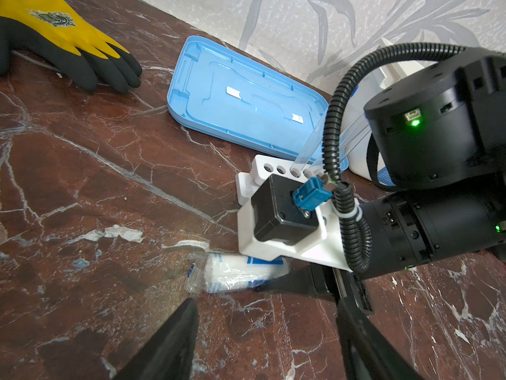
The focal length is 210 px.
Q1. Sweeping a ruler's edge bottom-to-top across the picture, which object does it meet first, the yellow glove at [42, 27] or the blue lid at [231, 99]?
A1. the blue lid

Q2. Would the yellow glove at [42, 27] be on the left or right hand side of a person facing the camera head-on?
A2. right

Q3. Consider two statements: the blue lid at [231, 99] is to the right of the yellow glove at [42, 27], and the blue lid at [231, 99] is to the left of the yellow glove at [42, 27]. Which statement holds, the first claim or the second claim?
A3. the first claim

